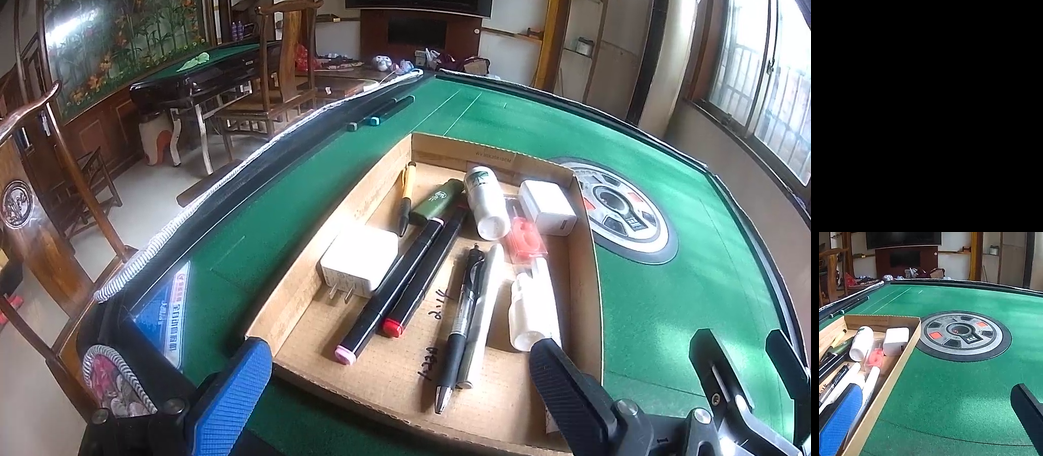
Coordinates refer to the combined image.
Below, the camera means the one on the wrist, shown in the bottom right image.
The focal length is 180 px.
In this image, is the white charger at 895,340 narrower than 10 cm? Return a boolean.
True
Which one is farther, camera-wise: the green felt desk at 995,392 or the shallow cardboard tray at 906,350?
shallow cardboard tray
